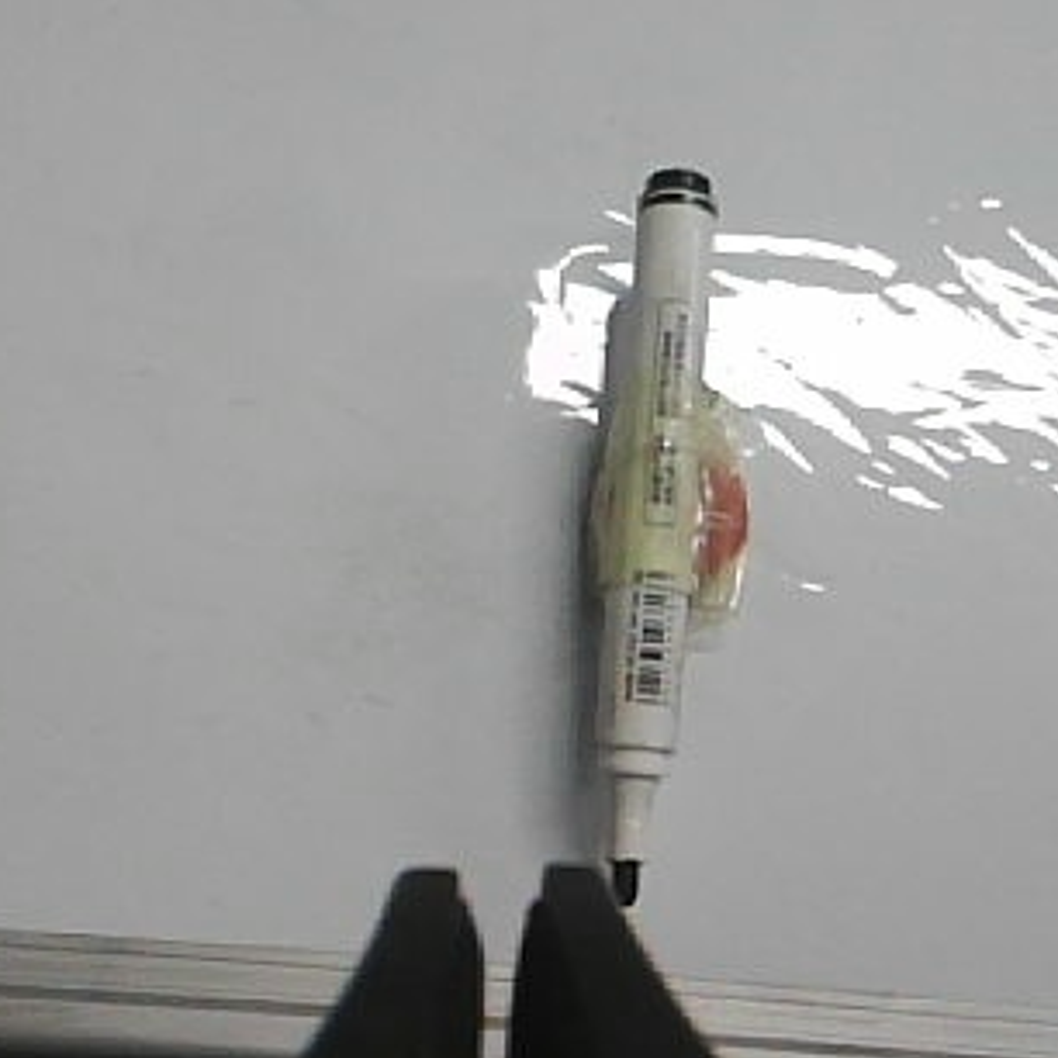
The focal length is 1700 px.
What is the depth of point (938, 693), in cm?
32.2
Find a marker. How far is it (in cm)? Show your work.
Location: (648, 513)
Edge pixels: (594, 533), (701, 540)
Size in the image = √((701 - 594)² + (540 - 533)²) = 107 px
Physical size ≈ 2.0 cm
Depth = focal length · physical size / size in the image = 1700 · 2.0 / 107 = 31.8 cm
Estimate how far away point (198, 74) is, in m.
0.356
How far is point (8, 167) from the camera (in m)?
0.344
